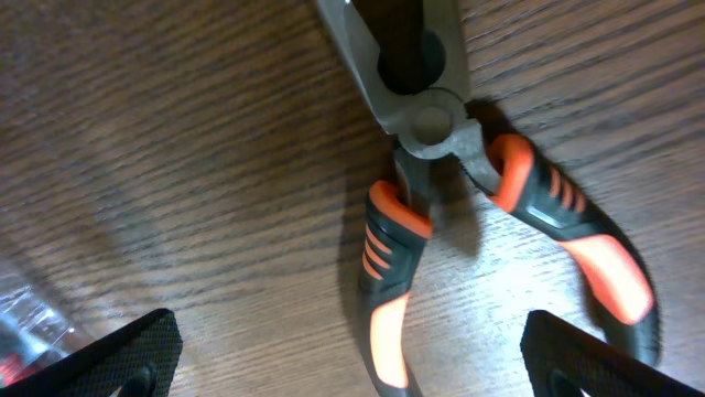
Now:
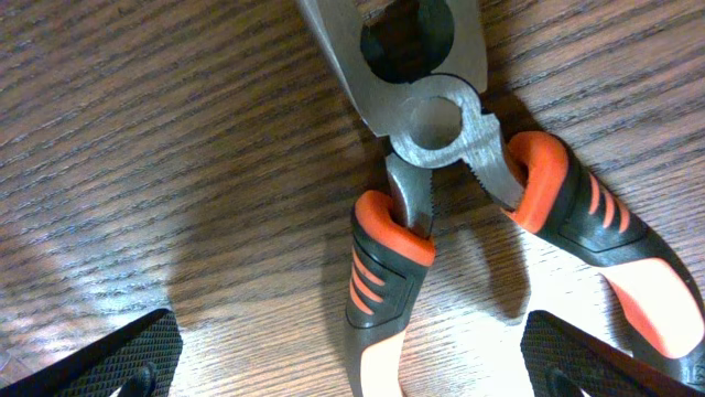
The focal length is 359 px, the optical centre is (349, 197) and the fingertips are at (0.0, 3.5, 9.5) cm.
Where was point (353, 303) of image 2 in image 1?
[365, 270]
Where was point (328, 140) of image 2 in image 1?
[349, 140]
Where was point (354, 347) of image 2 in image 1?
[364, 311]
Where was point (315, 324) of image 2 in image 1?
[331, 297]
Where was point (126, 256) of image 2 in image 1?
[178, 233]
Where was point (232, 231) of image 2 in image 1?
[268, 213]
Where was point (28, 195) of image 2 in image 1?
[106, 180]
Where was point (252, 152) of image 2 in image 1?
[288, 149]
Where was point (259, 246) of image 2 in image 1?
[289, 226]
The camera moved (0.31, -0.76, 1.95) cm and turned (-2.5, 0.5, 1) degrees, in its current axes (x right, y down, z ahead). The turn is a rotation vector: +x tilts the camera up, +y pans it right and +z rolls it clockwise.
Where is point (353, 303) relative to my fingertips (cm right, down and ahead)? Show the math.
Same point in image 1: (365, 270)
Lens distortion: small
With the camera's turn undone = (365, 270) rotated by (2.5, -0.5, -1) degrees = (363, 254)
Shift in y = 254 − 303 = -49 px
Pixels from centre = 254 − 197 = 57 px
Depth = (focal length × move down − pixels from centre × move ahead) ÷ shift = (359 × (-0.76) − 57 × 1.95) ÷ (-49) = (-272.84 − 111.15) ÷ (-49) = -383.99 ÷ (-49) = 7.8 cm
Right of the camera = (x − centre x) × depth ÷ focal length = (353 − 349) × 7.8 ÷ 359 = 0.1 cm
Down from the camera = (y − centre y) × depth ÷ focal length = (303 − 197) × 7.8 ÷ 359 = 2.3 cm
From the fingertips = (right, down, depth) − fingertips = (0.1, 2.3, 7.8) − (0.0, 3.5, 9.5) = (0.1, -1.2, -1.7) cm
If I closed now, would that point be between the fingertips? maybe
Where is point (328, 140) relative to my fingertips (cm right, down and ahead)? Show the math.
Same point in image 1: (349, 140)
Lens distortion: small
With the camera's turn undone = (349, 140) rotated by (2.5, -0.5, -1) degrees = (345, 124)
Shift in x = 345 − 328 = 17 px
Pixels from centre = 345 − 349 = -4 px
Depth = (focal length × move right − pixels from centre × move ahead) ÷ shift = (359 × 0.31 − (-4) × 1.95) ÷ 17 = (111.29 − (-7.8)) ÷ 17 = 119.09 ÷ 17 = 7.0 cm
Right of the camera = (x − centre x) × depth ÷ focal length = (328 − 349) × 7.0 ÷ 359 = -0.4 cm
Down from the camera = (y − centre y) × depth ÷ focal length = (140 − 197) × 7.0 ÷ 359 = -1.1 cm
From the fingertips = (right, down, depth) − fingertips = (-0.4, -1.1, 7.0) − (0.0, 3.5, 9.5) = (-0.4, -4.6, -2.5) cm
If I closed now, would that point be between the fingertips? no
